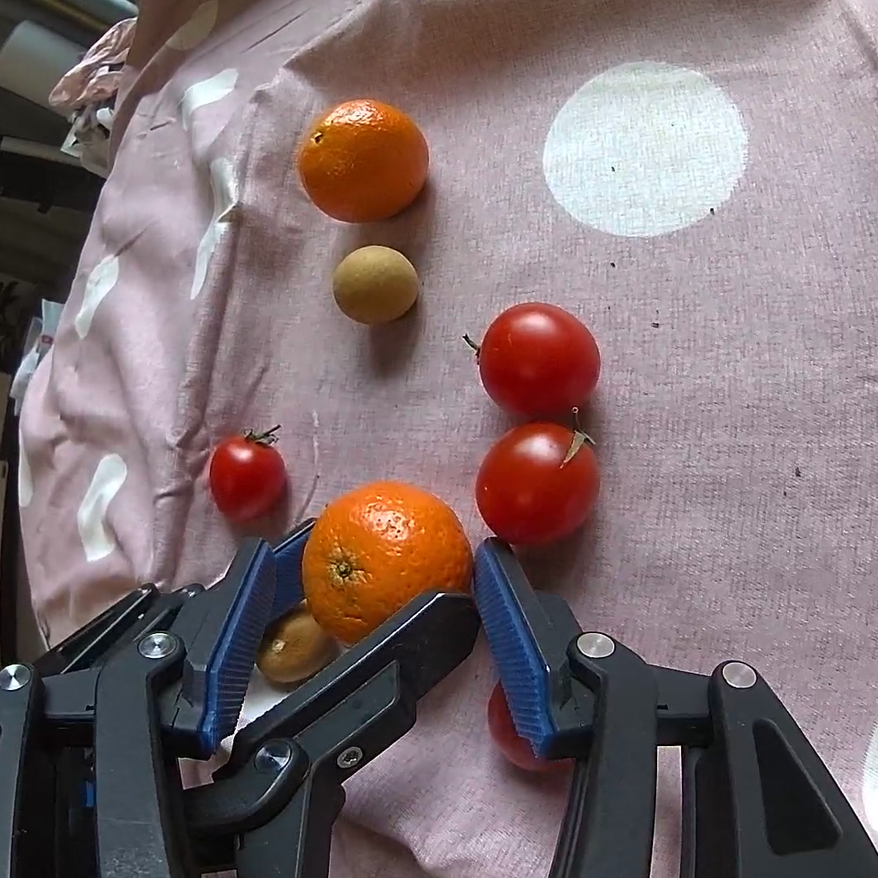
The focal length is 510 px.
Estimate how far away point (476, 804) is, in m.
0.09
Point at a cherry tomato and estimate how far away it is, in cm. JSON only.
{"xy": [539, 487], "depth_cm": 10.2}
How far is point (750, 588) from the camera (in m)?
0.09
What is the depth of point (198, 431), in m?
0.18
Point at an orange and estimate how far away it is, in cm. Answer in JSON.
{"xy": [365, 152], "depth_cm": 15.0}
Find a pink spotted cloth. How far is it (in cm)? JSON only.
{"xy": [717, 111], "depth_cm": 10.6}
